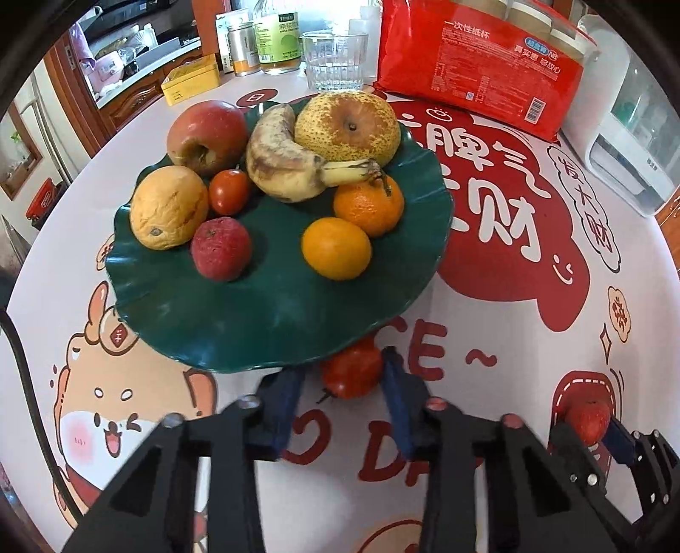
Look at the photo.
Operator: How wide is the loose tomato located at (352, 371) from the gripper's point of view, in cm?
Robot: Looks like 2.9 centimeters.
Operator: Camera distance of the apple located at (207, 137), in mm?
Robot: 143 millimeters, roughly.
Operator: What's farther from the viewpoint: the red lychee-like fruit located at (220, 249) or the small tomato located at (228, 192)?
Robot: I'd go with the small tomato.
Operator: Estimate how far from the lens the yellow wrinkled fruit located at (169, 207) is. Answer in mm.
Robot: I'd estimate 118 millimeters.
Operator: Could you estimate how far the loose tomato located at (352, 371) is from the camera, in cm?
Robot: Somewhere near 10.7 centimeters.
